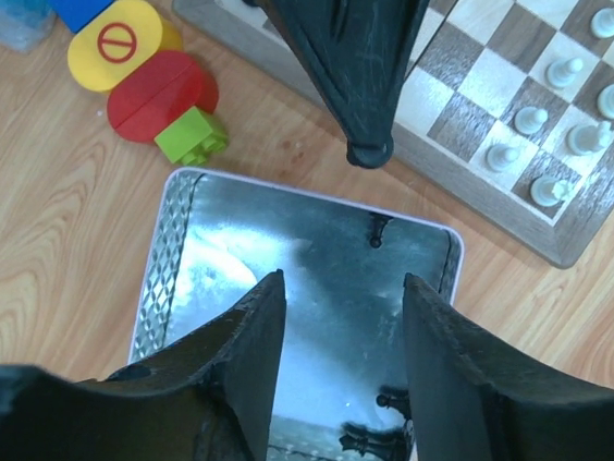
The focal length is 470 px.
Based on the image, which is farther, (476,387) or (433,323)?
(433,323)

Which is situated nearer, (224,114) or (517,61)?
(517,61)

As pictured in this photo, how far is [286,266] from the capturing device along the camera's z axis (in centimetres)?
31.1

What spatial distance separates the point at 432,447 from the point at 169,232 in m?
0.227

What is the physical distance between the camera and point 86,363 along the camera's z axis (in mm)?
337

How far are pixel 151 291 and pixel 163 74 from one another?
0.128m

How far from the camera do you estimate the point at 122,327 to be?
0.332 meters

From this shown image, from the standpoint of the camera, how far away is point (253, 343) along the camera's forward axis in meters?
0.097

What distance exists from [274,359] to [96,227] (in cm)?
24.5

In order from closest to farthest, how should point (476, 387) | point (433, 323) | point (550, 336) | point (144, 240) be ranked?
point (476, 387), point (433, 323), point (550, 336), point (144, 240)

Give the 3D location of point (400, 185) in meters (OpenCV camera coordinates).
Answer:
(0.061, -0.029, 0.301)

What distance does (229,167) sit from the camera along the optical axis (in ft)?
1.033

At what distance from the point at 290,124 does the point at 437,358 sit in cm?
23.7

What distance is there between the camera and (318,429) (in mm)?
316

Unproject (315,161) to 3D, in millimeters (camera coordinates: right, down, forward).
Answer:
(6, -45, 307)

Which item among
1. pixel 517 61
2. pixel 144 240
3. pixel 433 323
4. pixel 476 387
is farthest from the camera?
pixel 144 240

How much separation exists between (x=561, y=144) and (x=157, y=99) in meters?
0.238

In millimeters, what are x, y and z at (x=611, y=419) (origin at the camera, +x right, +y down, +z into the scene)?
(26, 16, 38)

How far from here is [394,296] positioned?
0.303 metres

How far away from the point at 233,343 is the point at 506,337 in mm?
257

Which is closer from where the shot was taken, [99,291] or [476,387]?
[476,387]

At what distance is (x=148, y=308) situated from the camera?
29.2cm

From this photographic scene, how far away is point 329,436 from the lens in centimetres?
31.4
